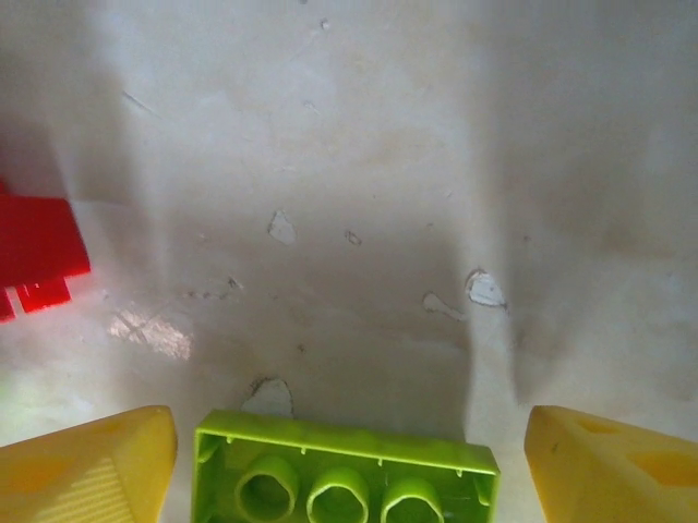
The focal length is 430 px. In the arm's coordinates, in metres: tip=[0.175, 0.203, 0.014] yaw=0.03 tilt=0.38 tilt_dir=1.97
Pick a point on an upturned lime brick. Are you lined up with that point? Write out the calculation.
Upturned lime brick: pixel (344, 479)
Going straight down, the gripper lands at: (352, 428)
Offset right in the picture ≈ -0.001 m
Offset up in the picture ≈ -0.010 m
Picture right, in the arm's axes = (cos(yaw), sin(yaw)) = (cos(0.03), sin(0.03)) = (1.000, 0.030)
Picture up, in the arm's axes = (-sin(yaw), cos(yaw)) = (-0.030, 1.000)
Move = offset right · picture right + offset up · picture up = -0.001 · (1.000, 0.030) + (-0.010) · (-0.030, 1.000) = (-0.001, -0.010) m
Goal = tip + move = (0.175, 0.203) + (-0.001, -0.010) = (0.174, 0.193) m
Length of the move = √((-0.001)² + (-0.010)²) = 0.010 m
Lined up (within 0.02 m)? 0.010 < 0.02, so yes
